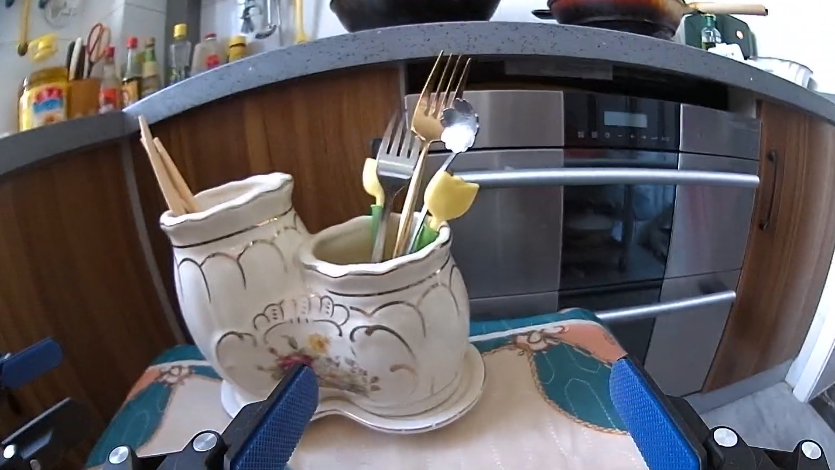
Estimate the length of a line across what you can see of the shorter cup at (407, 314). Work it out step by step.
Actual span ≈ 8.5 cm
Edges: (305, 320), (468, 312)
Span in the image = √((468 - 305)² + (320 - 312)²) = 163 px
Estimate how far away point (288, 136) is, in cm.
40.6
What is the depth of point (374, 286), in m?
0.155
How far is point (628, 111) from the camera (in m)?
0.427
